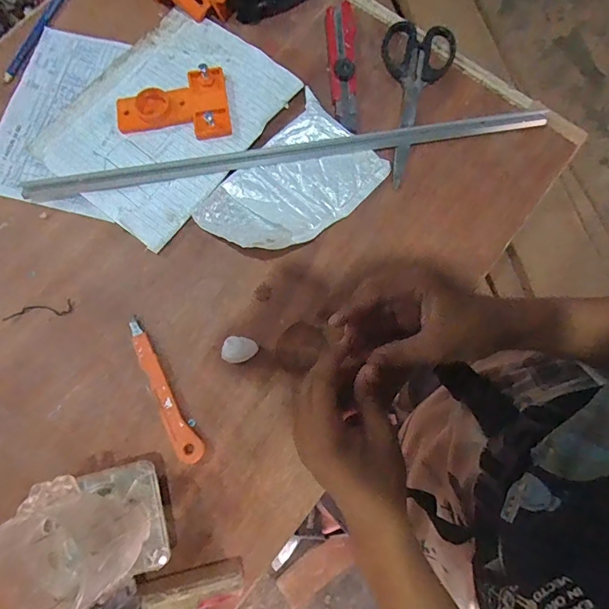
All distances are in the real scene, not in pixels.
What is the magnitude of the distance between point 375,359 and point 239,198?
0.215 meters

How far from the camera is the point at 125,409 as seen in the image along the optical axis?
401 mm

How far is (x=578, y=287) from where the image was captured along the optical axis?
1.341m

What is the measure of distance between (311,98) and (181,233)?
201 mm

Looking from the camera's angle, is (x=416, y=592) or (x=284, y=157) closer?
(x=416, y=592)

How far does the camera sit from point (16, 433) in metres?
0.393

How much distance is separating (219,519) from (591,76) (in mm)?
1918

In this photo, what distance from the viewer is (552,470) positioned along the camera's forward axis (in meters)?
0.311

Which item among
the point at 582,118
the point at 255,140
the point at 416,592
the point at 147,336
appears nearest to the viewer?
the point at 416,592

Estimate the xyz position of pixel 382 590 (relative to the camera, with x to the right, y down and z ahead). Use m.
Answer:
(0.058, 0.211, 0.317)

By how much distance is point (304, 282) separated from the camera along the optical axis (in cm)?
42.7

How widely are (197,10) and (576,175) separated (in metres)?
1.404

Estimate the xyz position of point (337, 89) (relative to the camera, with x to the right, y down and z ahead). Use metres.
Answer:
(0.036, -0.231, 0.464)

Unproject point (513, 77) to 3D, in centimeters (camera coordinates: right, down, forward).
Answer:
(74.3, -80.7, 153.2)

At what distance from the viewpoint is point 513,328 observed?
361mm

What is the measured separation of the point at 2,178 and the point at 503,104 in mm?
539

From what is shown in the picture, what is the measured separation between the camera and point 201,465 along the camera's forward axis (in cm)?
38.5

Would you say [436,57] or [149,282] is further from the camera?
[436,57]

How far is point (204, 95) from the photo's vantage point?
1.496 feet

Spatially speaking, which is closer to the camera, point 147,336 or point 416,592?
point 416,592

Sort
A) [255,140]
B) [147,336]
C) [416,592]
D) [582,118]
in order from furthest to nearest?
1. [582,118]
2. [255,140]
3. [147,336]
4. [416,592]

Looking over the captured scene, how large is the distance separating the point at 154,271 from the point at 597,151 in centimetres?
162.3

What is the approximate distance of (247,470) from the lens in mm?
385
